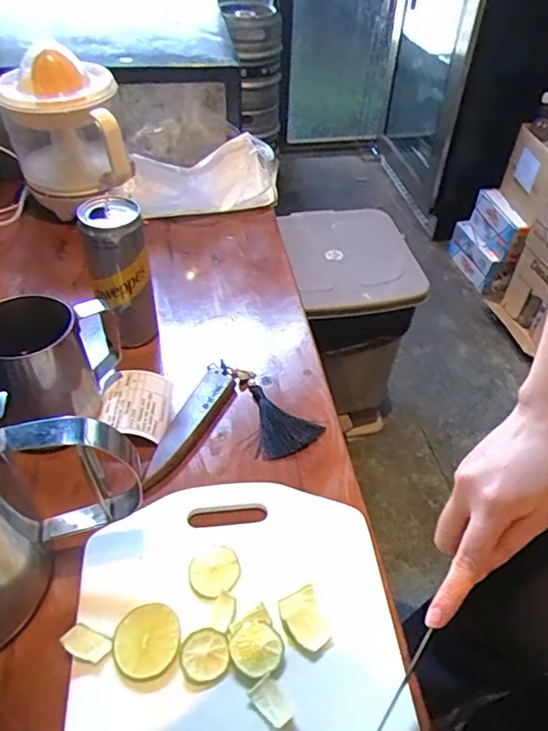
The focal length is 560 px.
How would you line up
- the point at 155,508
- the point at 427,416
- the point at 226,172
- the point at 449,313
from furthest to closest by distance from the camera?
1. the point at 449,313
2. the point at 427,416
3. the point at 226,172
4. the point at 155,508

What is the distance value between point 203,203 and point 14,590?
52.7cm

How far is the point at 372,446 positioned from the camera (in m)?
1.412

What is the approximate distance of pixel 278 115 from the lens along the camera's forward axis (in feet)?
8.209

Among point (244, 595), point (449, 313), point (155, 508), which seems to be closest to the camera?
point (244, 595)

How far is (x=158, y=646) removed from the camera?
37.2 centimetres

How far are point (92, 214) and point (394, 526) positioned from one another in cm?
101.3

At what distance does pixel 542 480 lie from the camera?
357 mm

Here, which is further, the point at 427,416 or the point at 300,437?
the point at 427,416

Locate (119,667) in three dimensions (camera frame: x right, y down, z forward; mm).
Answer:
(-100, 195, 364)

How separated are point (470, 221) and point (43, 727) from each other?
199.3 cm

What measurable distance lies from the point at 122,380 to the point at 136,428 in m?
0.060

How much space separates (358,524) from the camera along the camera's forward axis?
0.442 metres

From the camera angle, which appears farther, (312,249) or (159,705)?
(312,249)

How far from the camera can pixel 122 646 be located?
37.2cm

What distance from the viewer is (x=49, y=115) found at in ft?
2.137

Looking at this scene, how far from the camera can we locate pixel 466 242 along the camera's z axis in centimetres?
202.5

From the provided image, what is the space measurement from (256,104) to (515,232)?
1116 millimetres

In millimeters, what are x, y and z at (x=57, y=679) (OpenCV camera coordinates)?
(-143, 207, 373)

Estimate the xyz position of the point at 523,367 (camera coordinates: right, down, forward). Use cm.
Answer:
(77.1, 0.6, 174.7)

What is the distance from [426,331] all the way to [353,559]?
5.004 feet

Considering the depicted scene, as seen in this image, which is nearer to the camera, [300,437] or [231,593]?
[231,593]

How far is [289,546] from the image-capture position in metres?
0.424
